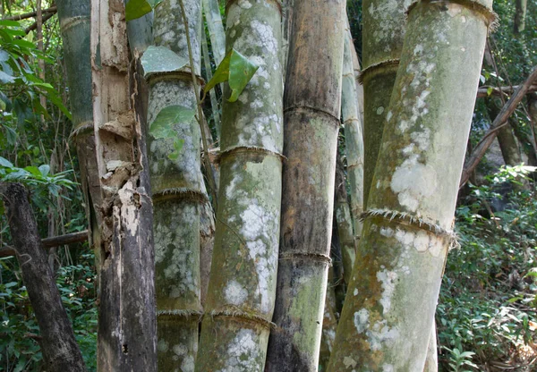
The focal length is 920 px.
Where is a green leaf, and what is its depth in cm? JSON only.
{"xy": [233, 73], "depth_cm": 152.1}
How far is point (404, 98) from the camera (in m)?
1.38
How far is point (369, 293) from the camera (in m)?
1.33
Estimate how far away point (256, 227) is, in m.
1.54
